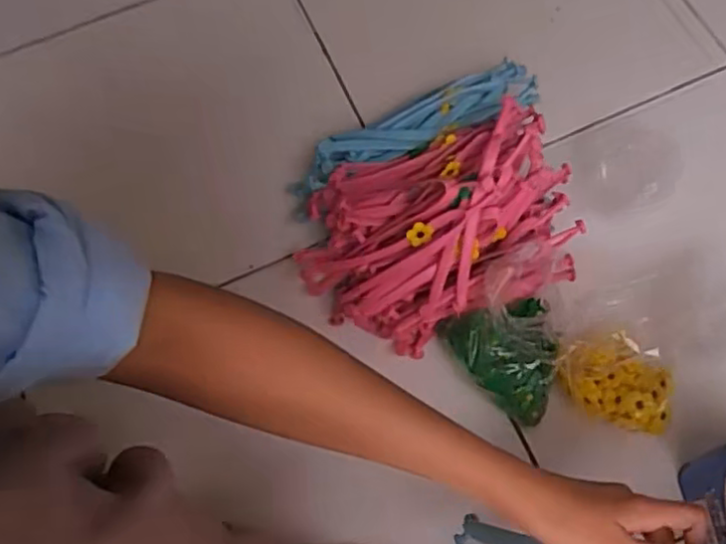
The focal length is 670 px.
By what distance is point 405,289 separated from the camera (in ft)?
1.957

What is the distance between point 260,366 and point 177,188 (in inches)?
20.78

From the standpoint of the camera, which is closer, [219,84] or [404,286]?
[404,286]

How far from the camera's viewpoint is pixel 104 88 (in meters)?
0.801

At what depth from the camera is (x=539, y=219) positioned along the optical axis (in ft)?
1.957

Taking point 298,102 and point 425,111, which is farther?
point 298,102

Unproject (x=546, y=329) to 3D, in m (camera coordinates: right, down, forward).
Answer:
(0.154, 0.048, 0.543)

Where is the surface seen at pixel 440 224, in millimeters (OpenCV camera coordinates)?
(67, -40, 572)

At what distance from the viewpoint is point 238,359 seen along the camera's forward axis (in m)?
0.341

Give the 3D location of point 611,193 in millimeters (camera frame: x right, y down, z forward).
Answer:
(245, -78, 636)

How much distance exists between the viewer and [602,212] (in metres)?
0.633

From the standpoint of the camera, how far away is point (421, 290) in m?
0.603

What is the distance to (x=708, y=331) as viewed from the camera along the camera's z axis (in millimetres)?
563

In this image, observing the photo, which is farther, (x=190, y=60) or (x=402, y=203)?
(x=190, y=60)

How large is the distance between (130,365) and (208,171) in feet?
1.661

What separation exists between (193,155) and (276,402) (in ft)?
1.699

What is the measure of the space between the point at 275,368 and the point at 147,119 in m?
0.540

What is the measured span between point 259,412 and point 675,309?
397mm

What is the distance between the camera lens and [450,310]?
0.607m

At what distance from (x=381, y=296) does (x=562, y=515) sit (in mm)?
281

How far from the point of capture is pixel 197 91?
0.793 metres
